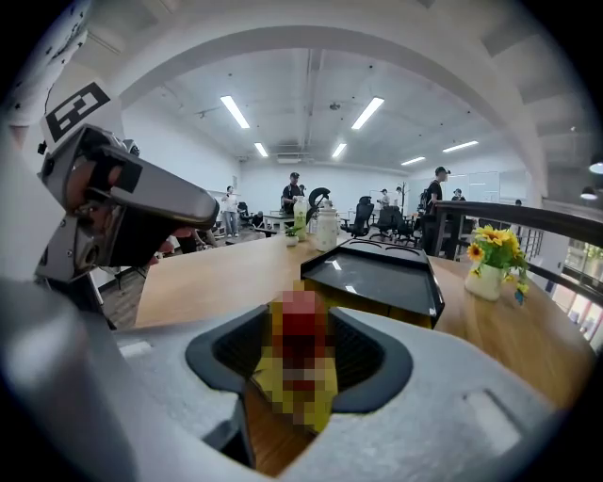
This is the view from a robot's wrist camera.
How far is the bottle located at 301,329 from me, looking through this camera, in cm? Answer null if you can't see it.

About 8 cm from the camera.

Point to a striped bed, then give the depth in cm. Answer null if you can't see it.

null

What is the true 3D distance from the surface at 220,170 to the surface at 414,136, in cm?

Just about 667 cm.

